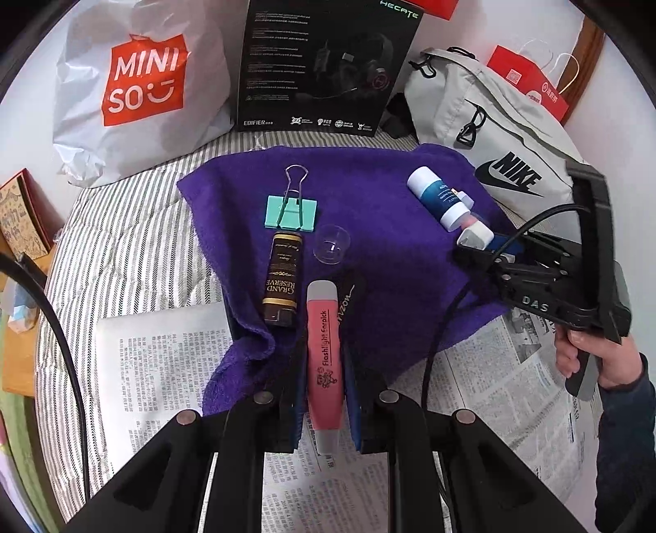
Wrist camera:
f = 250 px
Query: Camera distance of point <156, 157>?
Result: about 21.2 cm
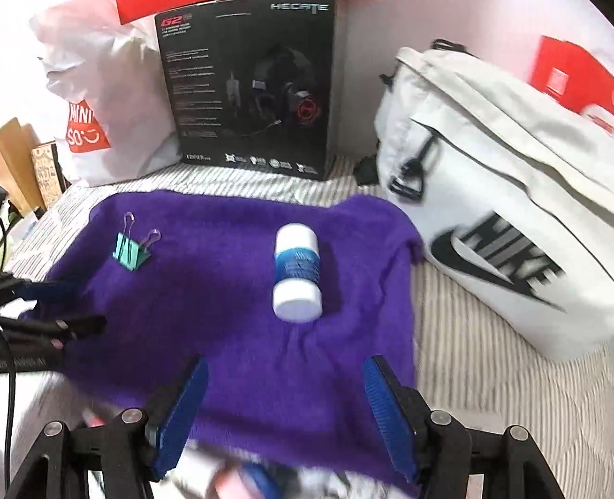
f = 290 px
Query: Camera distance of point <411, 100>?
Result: about 21.9 cm
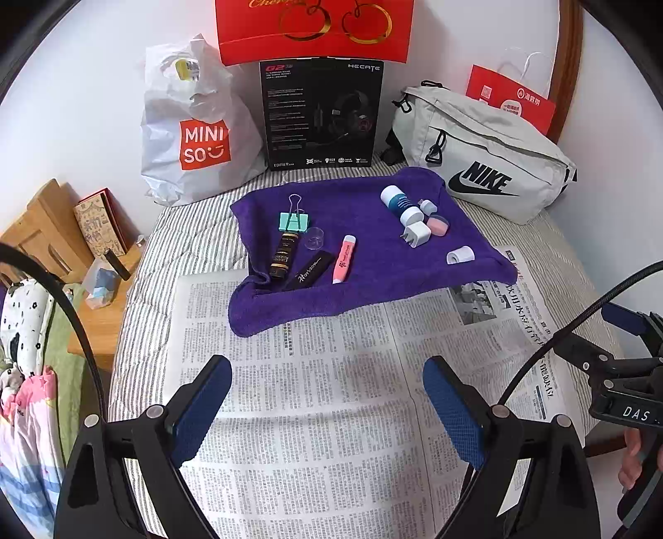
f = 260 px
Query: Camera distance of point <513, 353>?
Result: about 25.6 cm
